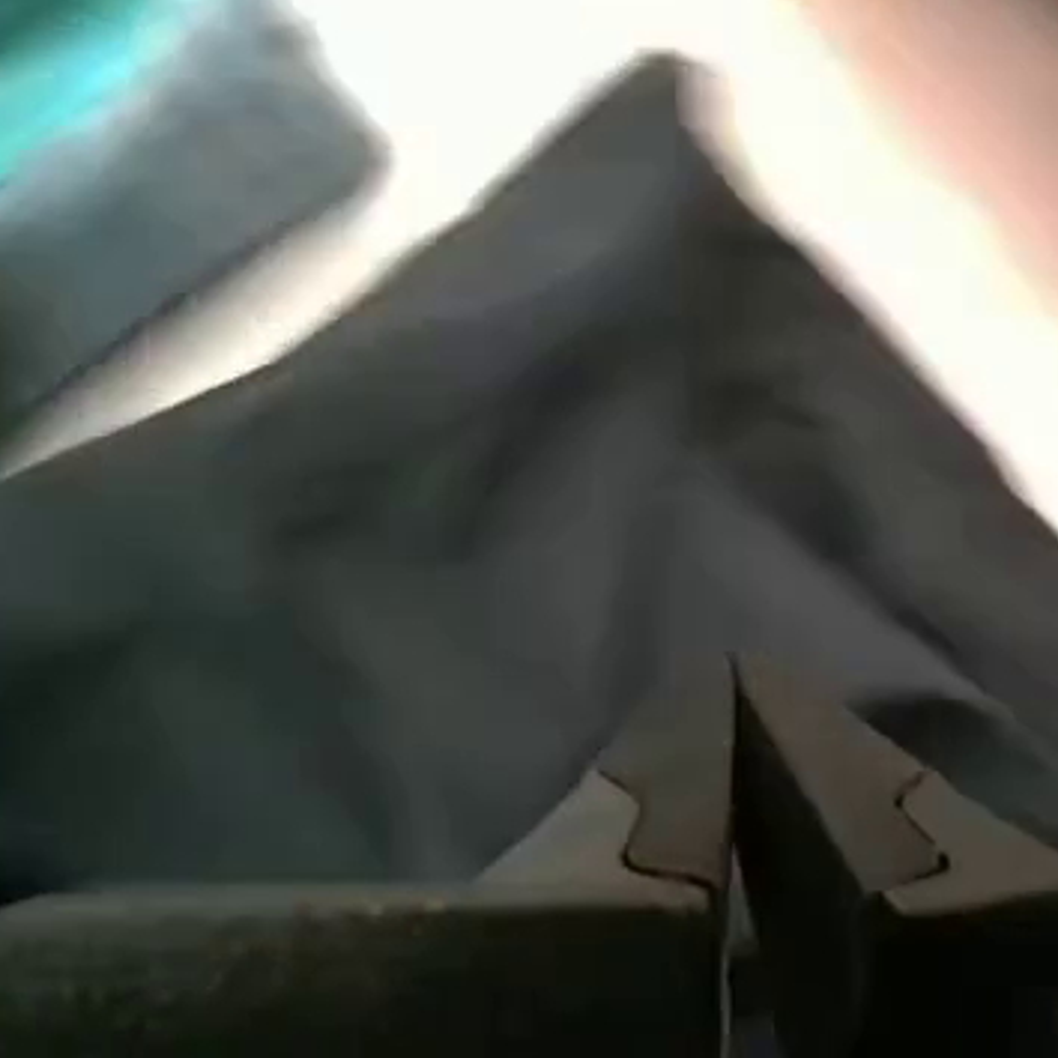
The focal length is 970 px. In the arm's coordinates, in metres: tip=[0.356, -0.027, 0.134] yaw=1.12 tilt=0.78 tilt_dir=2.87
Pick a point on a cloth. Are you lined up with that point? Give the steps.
Cloth: pixel (688, 431)
Going straight down, the gripper lands at: (772, 819)
Gap right in the picture ~ -0.018 m
Gap up in the picture ~ 0.106 m
Picture right, in the arm's axes = (cos(yaw), sin(yaw)) = (cos(1.12), sin(1.12)) = (0.436, 0.900)
Picture up, in the arm's axes = (-sin(yaw), cos(yaw)) = (-0.900, 0.436)
Move = gap right * picture right + gap up * picture up = -0.018 * (0.436, 0.900) + 0.106 * (-0.900, 0.436) = (-0.103, 0.030) m
Target = tip + move = (0.356, -0.027) + (-0.103, 0.030) = (0.253, 0.003) m
Distance to move = sqrt((-0.103)**2 + 0.030**2) = 0.107 m
Lined up (within 0.02 m)? 0.107 >= 0.02, so no
